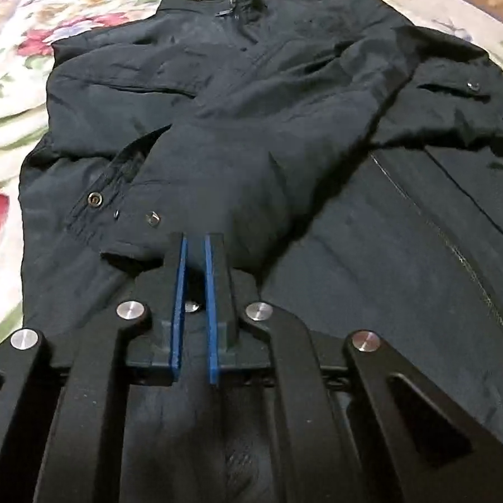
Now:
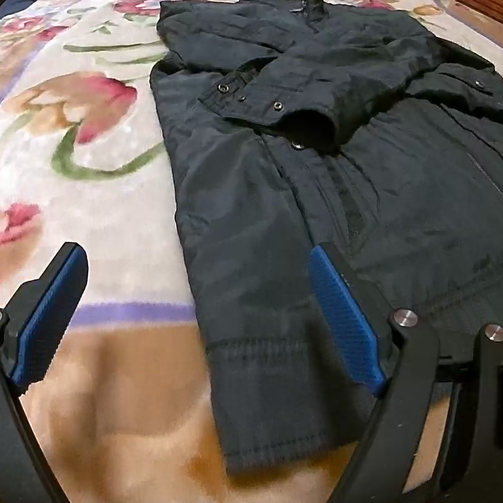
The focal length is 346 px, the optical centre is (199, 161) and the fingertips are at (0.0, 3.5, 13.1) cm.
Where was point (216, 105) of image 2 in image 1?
[86, 231]
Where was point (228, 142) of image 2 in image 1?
[98, 300]
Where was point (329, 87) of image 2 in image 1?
[230, 185]
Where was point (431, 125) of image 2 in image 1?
[406, 207]
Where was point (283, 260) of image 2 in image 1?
out of view
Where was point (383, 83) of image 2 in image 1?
[330, 141]
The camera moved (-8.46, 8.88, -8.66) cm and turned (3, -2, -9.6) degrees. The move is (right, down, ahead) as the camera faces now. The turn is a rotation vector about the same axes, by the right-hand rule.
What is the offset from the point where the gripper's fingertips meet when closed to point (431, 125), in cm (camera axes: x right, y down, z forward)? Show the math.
Match in image 1: (406, 207)
Lens distortion: too large to triangulate
Estimated depth ~ 26.0 cm
Right of the camera ~ 21.0 cm
Down from the camera ~ -3.2 cm
From the fingertips = (right, down, depth) - fingertips = (21.0, -3.2, 26.0) - (0.0, 3.5, 13.1) = (21.0, -6.7, 12.9) cm
Between the fingers? no
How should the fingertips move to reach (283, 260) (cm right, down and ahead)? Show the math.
Match in image 1: out of view, so can't triangulate
Estimated depth ~ 14.6 cm
Right of the camera ~ 3.8 cm
Down from the camera ~ 4.4 cm
From the fingertips = (right, down, depth) - fingertips = (3.8, 4.4, 14.6) - (0.0, 3.5, 13.1) = (3.8, 0.9, 1.5) cm
Between the fingers? maybe
